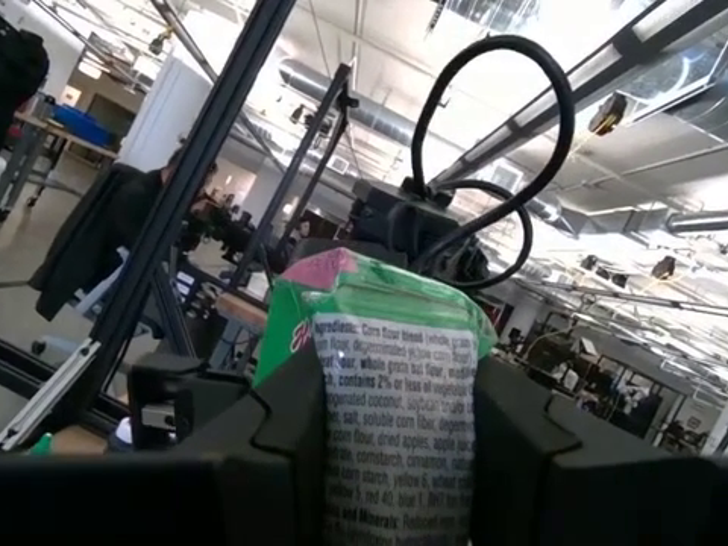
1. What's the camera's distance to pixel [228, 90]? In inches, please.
24.2
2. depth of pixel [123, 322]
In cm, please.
62.2
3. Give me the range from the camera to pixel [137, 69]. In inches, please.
191.3
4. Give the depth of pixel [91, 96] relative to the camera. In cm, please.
478.6
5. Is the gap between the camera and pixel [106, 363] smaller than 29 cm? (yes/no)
no
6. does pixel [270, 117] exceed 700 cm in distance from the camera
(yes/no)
no
